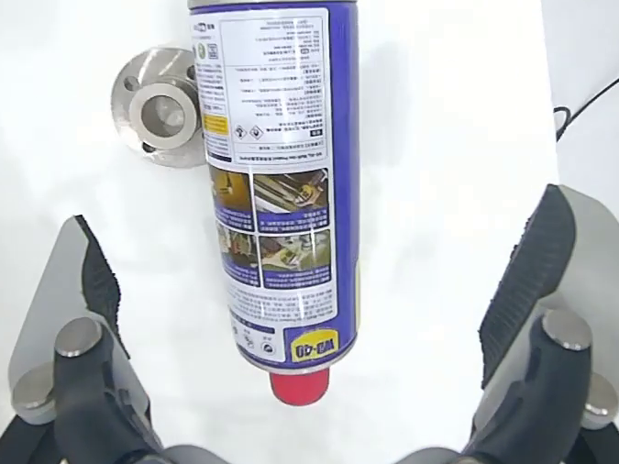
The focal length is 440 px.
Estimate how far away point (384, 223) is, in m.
0.243
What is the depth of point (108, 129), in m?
0.215
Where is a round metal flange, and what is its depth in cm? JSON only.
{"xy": [155, 91], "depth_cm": 19.2}
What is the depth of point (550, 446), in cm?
6.7
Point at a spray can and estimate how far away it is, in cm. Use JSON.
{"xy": [273, 58], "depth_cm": 14.7}
